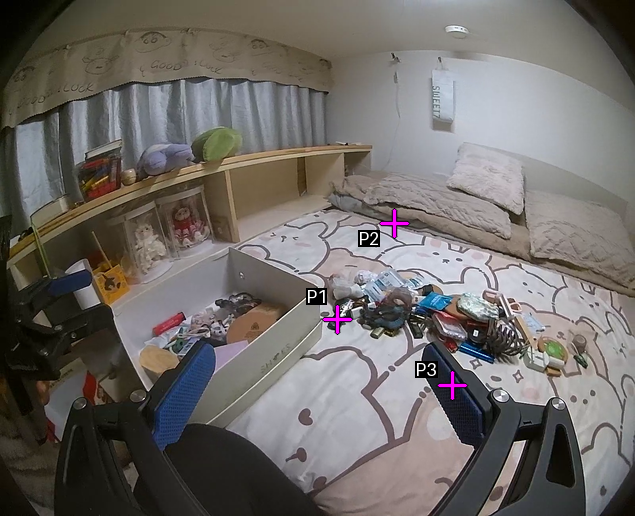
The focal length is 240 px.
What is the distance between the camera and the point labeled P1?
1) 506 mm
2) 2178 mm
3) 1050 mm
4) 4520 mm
1
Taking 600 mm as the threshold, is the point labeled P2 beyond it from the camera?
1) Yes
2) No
1
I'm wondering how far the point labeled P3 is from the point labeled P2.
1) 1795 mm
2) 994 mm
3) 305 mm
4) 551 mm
2
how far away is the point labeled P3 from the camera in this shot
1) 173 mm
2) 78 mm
2
